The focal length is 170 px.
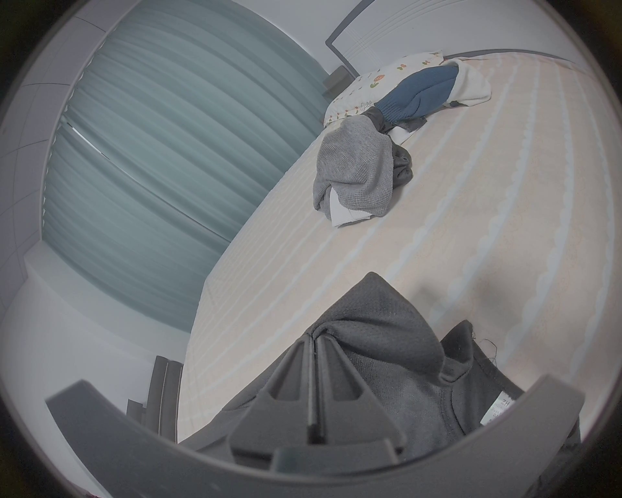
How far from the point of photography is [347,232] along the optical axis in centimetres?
31.1

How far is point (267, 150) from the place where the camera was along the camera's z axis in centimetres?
126.1

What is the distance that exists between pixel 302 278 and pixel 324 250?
7.1cm

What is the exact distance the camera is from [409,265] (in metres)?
0.19

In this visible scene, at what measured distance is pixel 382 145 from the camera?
0.779 feet

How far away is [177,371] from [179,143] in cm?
237.6

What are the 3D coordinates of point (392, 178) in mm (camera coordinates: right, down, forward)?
(138, -119, 252)

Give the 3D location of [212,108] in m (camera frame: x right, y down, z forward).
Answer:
(-0.755, -1.079, 0.935)

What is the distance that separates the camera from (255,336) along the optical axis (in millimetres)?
355

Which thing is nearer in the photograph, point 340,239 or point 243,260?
point 340,239

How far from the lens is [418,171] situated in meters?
0.25

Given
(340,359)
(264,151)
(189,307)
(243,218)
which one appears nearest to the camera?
(340,359)

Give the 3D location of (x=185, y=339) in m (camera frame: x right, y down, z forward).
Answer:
(-1.869, 1.342, 1.951)

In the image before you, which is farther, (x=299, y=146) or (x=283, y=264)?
(x=299, y=146)

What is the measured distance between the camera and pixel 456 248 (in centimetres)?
15.5

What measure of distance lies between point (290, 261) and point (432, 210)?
0.32m

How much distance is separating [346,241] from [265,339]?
0.26 m

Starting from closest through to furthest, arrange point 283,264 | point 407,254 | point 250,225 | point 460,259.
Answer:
1. point 460,259
2. point 407,254
3. point 283,264
4. point 250,225

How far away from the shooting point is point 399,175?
0.25 m

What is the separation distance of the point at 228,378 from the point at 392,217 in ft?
1.74

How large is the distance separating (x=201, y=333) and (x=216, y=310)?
18.5cm

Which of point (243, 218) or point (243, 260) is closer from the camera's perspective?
point (243, 260)

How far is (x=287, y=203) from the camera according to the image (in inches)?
26.75
